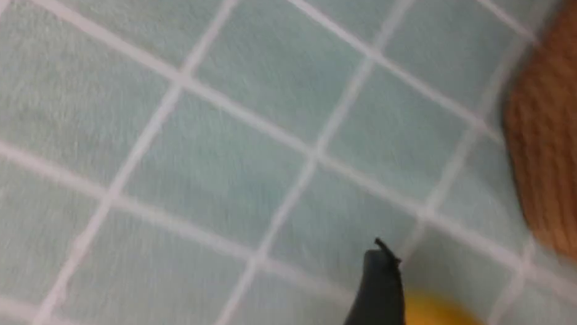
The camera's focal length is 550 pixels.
- depth at the spot at pixel x=61, y=257: 16.9cm
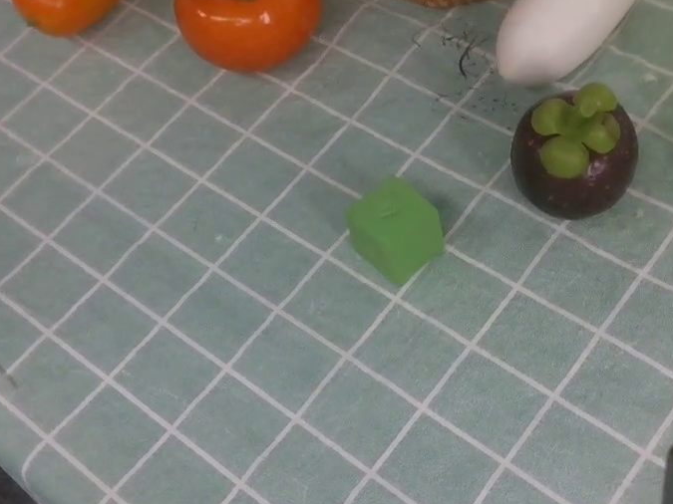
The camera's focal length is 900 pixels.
- depth at the spot at pixel x=341, y=244: 48.5cm
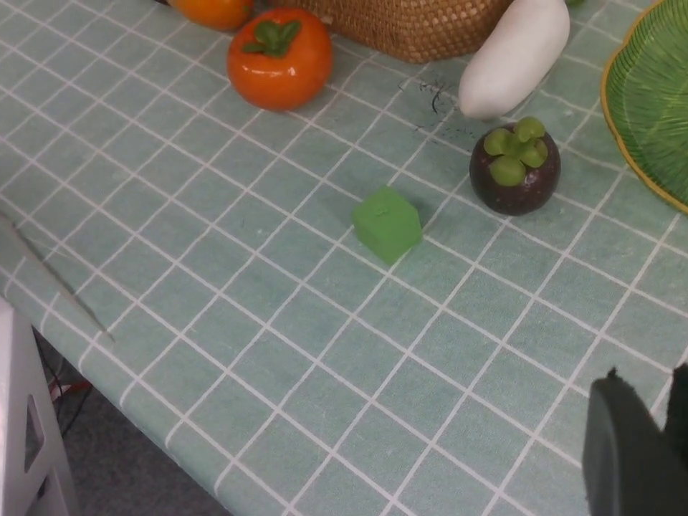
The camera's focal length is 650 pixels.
- depth at the spot at pixel x=380, y=244: 44.8cm
